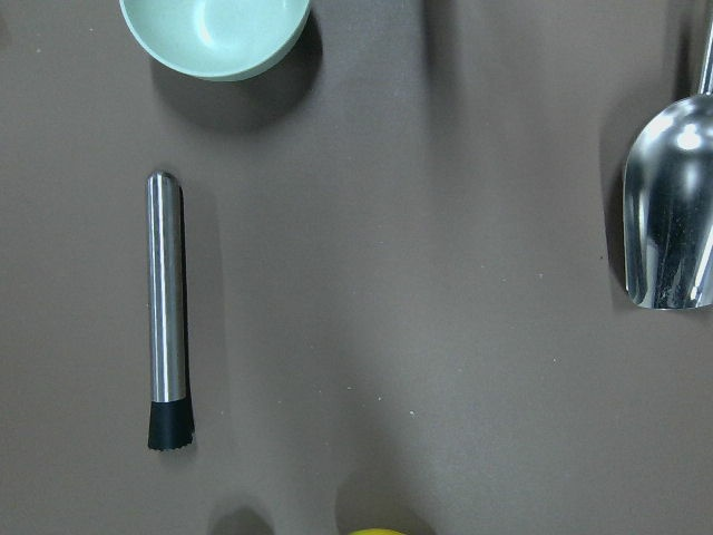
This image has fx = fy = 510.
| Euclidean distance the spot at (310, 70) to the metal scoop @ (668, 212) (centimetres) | 28 |
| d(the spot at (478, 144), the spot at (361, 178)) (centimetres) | 9 |
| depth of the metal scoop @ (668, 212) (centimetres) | 35 |
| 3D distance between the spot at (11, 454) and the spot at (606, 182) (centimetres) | 51 |
